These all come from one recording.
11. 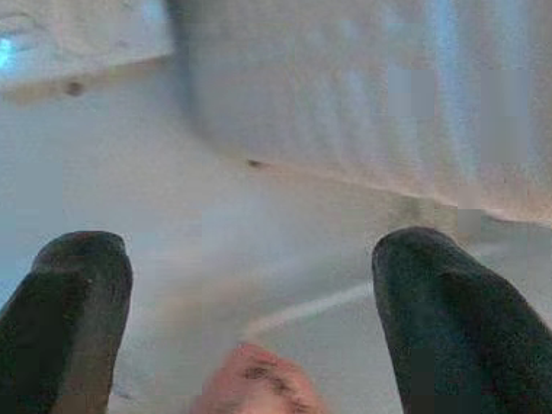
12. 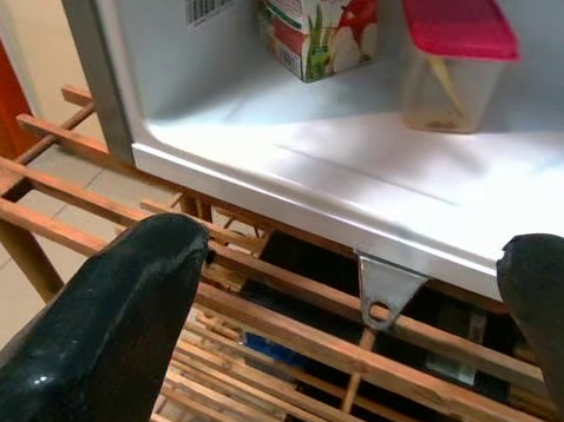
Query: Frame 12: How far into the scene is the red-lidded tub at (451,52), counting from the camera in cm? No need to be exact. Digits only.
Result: 25
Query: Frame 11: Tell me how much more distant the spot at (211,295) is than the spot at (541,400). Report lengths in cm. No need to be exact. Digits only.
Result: 24
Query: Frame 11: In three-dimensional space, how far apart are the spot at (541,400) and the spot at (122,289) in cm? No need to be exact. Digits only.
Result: 6
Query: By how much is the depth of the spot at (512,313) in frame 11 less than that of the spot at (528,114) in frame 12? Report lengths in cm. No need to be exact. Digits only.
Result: 21
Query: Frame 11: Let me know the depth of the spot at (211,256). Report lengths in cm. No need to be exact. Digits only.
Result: 31
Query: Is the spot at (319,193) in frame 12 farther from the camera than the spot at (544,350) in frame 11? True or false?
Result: true
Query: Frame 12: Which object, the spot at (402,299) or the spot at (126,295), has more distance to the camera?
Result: spot at (402,299)
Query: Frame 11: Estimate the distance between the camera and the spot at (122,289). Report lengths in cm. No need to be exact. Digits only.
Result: 9
